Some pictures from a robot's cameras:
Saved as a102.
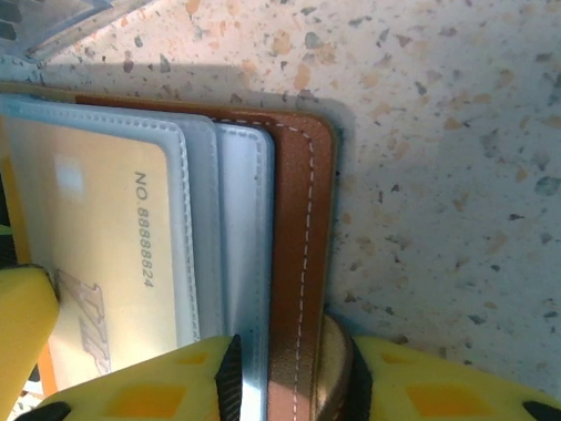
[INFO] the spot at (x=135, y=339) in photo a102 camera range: 101 millimetres
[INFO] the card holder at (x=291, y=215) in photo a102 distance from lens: 81 millimetres
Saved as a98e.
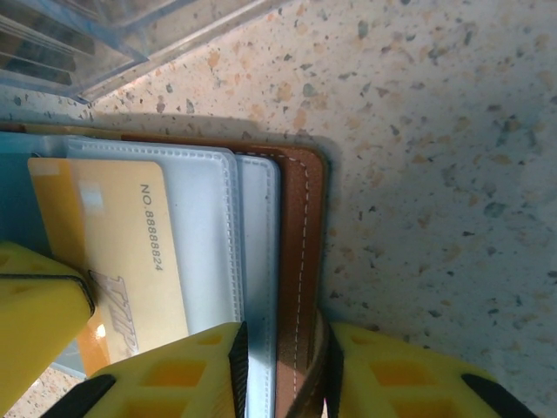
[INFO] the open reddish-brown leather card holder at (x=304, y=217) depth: 81 millimetres
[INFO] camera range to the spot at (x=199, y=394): 57 millimetres
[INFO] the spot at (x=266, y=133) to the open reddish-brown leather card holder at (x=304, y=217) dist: 22 millimetres
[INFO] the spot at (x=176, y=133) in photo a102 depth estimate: 78 millimetres
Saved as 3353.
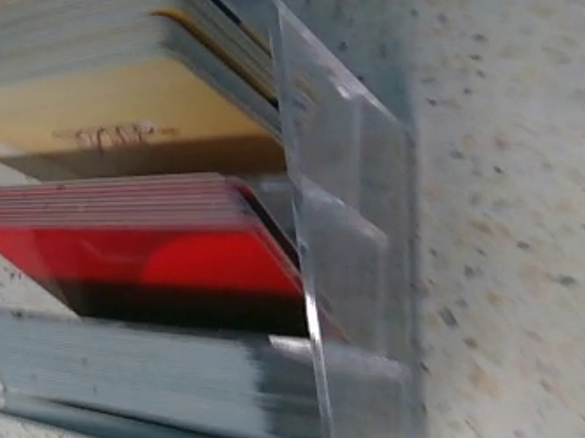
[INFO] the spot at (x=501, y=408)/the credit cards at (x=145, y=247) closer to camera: the credit cards at (x=145, y=247)
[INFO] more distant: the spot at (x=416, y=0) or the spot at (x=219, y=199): the spot at (x=416, y=0)
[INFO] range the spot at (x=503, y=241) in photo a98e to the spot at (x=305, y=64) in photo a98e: 55 millimetres
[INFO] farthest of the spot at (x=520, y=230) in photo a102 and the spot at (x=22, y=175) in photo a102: the spot at (x=22, y=175) in photo a102
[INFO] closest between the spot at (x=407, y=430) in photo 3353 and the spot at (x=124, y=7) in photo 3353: the spot at (x=124, y=7) in photo 3353
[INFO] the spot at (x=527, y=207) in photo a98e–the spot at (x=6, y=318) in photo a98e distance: 122 millimetres
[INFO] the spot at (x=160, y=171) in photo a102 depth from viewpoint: 81 millimetres
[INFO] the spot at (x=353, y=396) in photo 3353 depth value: 151 millimetres
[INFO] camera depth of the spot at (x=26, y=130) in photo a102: 97 millimetres
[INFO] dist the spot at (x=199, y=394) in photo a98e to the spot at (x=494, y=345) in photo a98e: 64 millimetres
